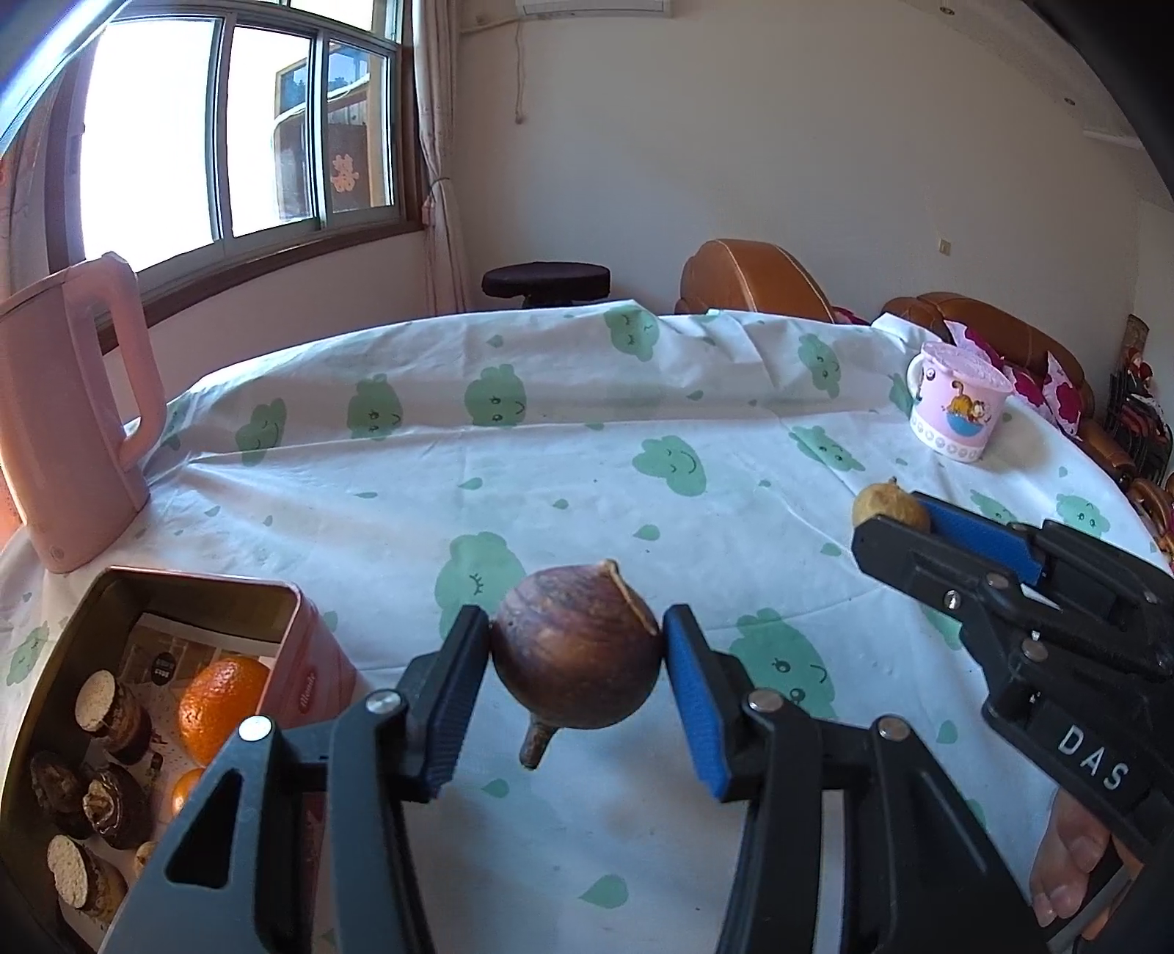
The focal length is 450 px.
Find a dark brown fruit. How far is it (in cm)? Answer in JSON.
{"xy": [577, 652], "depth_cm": 10.3}
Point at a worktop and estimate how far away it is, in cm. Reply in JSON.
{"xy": [587, 470], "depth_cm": 27.1}
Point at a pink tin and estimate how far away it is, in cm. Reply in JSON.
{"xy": [293, 638], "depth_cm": 12.0}
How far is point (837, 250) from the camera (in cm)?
187.2
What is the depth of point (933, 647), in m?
0.155
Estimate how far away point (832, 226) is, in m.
1.797
